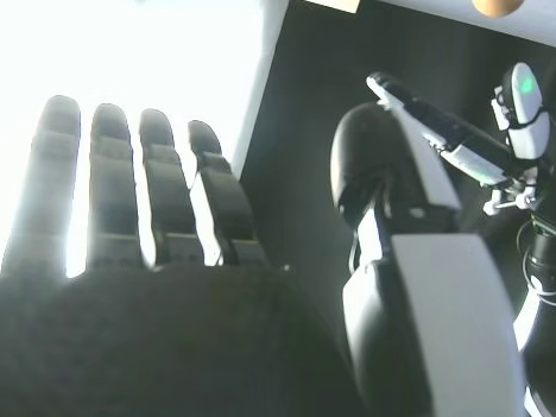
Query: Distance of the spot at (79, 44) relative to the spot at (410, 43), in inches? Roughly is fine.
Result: 25 in
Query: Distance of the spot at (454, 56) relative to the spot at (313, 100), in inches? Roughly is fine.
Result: 11 in
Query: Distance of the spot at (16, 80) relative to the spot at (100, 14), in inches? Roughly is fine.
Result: 5 in
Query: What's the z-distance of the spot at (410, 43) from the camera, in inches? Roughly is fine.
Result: 31 in
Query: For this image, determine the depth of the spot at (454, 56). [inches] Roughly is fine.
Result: 30 in
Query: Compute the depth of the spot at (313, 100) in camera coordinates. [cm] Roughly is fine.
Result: 85 cm
